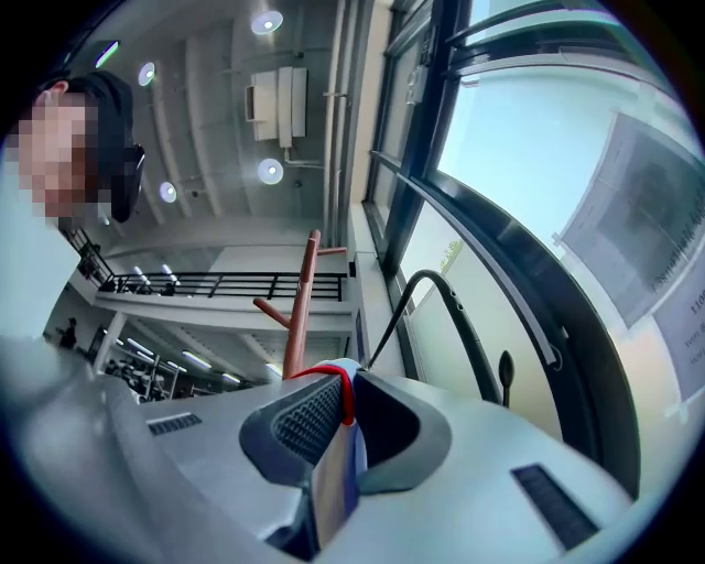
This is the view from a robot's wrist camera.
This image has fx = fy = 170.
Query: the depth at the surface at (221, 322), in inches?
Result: Roughly 88.3 inches.
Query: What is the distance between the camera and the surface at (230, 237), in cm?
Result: That's 397.1 centimetres.
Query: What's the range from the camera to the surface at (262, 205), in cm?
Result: Its depth is about 422.2 centimetres.
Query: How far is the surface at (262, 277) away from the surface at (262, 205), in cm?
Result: Best guess: 252.9 centimetres.
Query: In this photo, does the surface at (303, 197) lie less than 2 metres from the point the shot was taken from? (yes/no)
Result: No
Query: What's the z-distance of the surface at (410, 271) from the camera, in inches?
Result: It's about 55.3 inches away.
